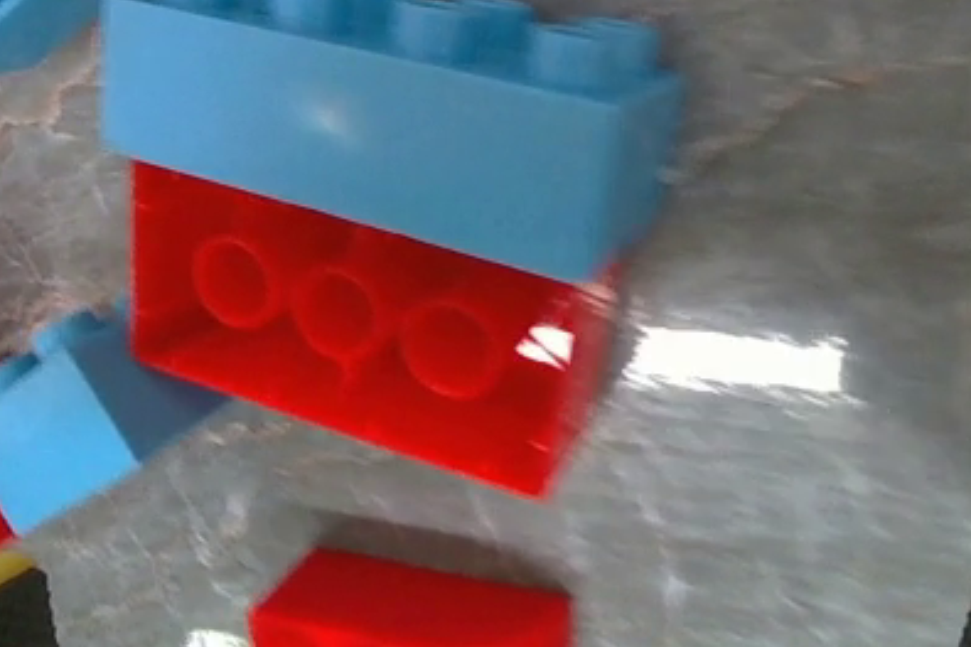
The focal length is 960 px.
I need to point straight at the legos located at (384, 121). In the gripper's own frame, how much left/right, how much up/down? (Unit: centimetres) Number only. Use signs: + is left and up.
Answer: (1.3, 3.9)
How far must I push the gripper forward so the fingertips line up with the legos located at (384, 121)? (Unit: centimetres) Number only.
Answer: 2.9
